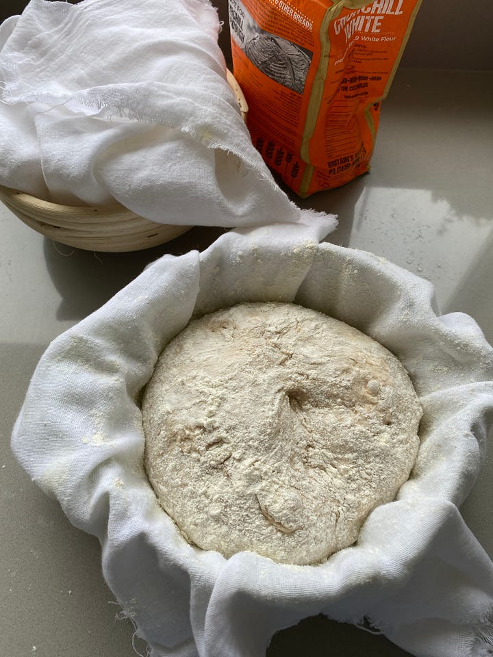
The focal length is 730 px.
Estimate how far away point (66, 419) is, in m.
0.479
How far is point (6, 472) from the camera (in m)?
0.559
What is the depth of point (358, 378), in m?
0.517
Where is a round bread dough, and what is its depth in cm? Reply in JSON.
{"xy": [276, 432], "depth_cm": 49.3}
